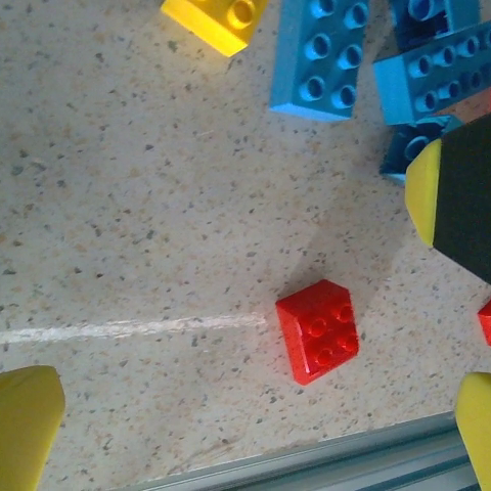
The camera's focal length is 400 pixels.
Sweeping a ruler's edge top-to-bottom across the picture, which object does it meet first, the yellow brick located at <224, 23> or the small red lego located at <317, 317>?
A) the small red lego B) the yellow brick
B) the yellow brick
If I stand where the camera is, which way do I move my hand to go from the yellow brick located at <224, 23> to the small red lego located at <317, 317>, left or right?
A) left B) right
B) right
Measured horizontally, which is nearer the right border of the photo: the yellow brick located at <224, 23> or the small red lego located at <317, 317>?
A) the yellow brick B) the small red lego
B) the small red lego
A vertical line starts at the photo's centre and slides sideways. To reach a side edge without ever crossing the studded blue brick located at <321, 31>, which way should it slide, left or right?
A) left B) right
A) left
